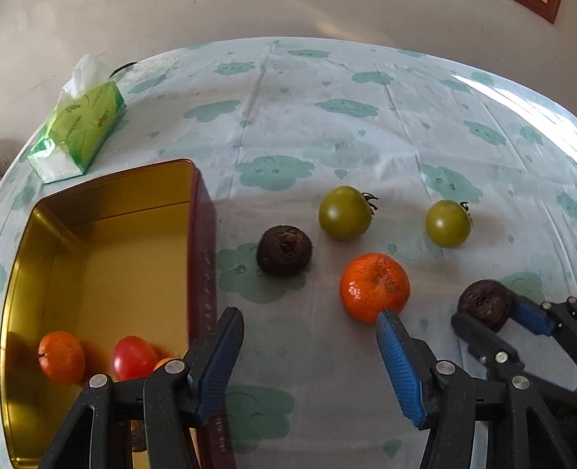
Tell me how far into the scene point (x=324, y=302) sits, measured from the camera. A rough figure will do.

17 cm

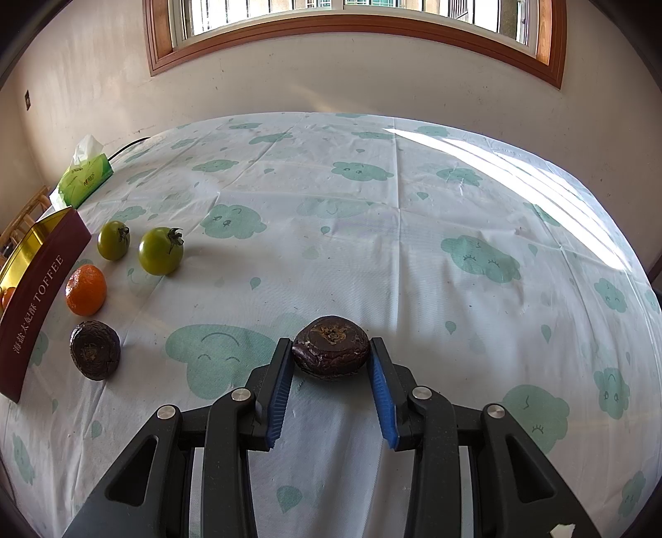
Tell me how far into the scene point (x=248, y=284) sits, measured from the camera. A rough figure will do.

16 cm

